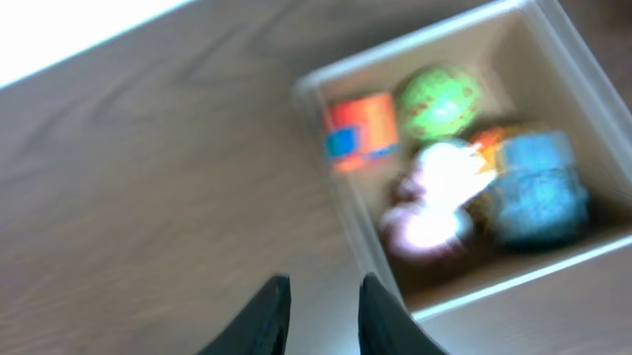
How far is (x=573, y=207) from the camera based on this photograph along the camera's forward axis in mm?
227

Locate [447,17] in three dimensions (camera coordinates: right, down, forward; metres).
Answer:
(0.143, -0.178, 0.352)

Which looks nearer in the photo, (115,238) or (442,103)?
(442,103)

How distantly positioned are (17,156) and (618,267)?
64.5 cm

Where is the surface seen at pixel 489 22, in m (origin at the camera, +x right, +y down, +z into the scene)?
(0.136, -0.124, 0.253)

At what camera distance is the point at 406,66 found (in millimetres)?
276

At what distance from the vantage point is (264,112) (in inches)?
13.96

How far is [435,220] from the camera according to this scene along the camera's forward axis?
26.6cm

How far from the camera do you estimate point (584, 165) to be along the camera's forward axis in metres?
0.239

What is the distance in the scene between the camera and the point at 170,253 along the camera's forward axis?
1.097ft

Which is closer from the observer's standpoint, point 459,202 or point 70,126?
point 459,202

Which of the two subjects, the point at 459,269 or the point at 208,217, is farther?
the point at 208,217

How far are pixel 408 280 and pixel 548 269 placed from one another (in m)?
0.124

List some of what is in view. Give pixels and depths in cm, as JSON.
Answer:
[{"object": "blue toy", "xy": [534, 187], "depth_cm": 23.4}, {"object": "container", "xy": [464, 290], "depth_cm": 22.6}, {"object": "orange block", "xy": [360, 128], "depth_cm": 27.8}, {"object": "pink toy", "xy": [434, 197], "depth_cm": 27.2}, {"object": "green ball", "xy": [440, 102], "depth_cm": 26.8}]

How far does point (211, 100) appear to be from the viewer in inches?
14.39

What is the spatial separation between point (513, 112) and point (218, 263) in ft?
1.053

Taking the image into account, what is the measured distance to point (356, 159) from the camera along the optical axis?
0.281 m

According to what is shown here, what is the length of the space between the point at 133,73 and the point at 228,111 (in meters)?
0.136
